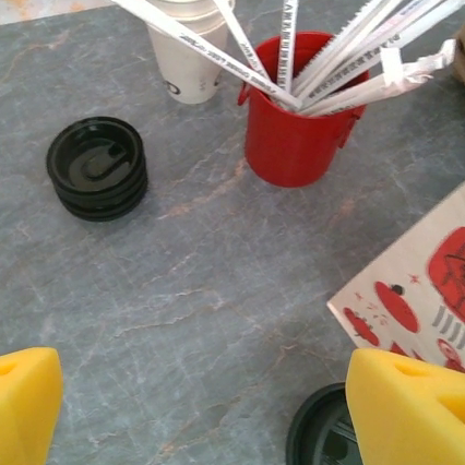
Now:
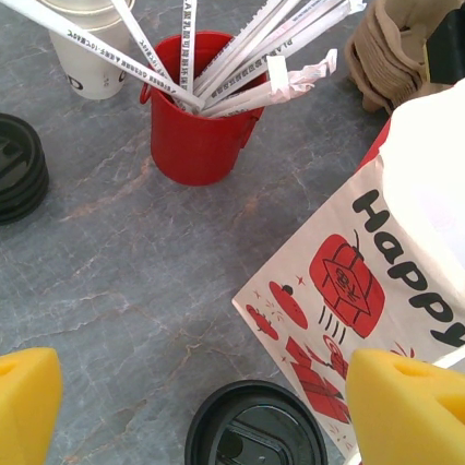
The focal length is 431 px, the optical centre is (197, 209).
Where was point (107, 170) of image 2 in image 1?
[202, 171]
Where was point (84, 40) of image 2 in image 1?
[194, 42]
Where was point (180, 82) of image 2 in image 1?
[278, 83]
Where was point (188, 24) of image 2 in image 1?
[288, 25]
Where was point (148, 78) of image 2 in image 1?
[250, 78]
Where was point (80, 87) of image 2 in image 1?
[177, 92]
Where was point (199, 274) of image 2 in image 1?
[293, 275]
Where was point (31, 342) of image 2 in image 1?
[130, 332]
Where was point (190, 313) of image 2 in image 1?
[284, 314]
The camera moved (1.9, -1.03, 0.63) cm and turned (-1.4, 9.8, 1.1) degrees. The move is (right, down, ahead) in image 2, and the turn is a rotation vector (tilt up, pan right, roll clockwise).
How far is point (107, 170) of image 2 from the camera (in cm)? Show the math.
Match in image 1: (202, 171)
Lens distortion: small
Without the rotation = (202, 171) rotated by (1.4, -9.8, -1.1) degrees = (127, 160)
Disparity in x = 127 - 107 = 20 px
Pixels from centre = 127 - 197 = -70 px
Depth = (focal length * move right - pixels from centre * move ahead) / disparity = (431 * 1.9 - (-70) * 0.63) / 20 = (818.9 - (-44.1)) / 20 = 863 / 20 = 43.1 cm
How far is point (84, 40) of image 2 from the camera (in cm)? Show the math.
Match in image 1: (194, 42)
Lens distortion: small
Without the rotation = (194, 42) rotated by (1.4, -9.8, -1.1) degrees = (116, 28)
Disparity in x = 116 - 84 = 32 px
Pixels from centre = 116 - 197 = -81 px
Depth = (focal length * move right - pixels from centre * move ahead) / disparity = (431 * 1.9 - (-81) * 0.63) / 32 = (818.9 - (-51.03)) / 32 = 869.93 / 32 = 27.2 cm
